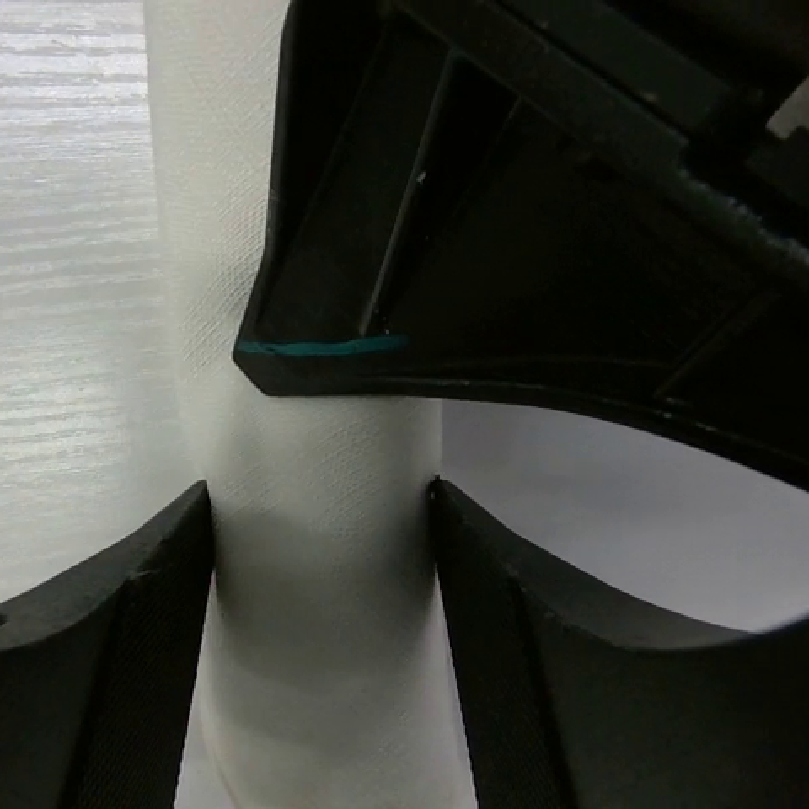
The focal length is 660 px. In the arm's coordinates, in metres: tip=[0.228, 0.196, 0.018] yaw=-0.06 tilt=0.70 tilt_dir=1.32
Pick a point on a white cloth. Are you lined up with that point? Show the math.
White cloth: pixel (322, 683)
Spot straight below the gripper: (320, 498)
Error right in the image ≈ -0.002 m
Error up in the image ≈ -0.036 m
Image right, in the arm's axes = (cos(yaw), sin(yaw)) = (cos(-0.06), sin(-0.06)) = (0.998, -0.060)
Image up, in the arm's axes = (-sin(yaw), cos(yaw)) = (0.060, 0.998)
Move = error right × image right + error up × image up = -0.002 × (0.998, -0.060) + (-0.036) × (0.060, 0.998) = (-0.004, -0.036) m
Target = tip + move = (0.228, 0.196) + (-0.004, -0.036) = (0.224, 0.160) m
Length of the move = √((-0.004)² + (-0.036)²) = 0.036 m
Lined up (within 0.02 m)? 0.036 ≥ 0.02, so no
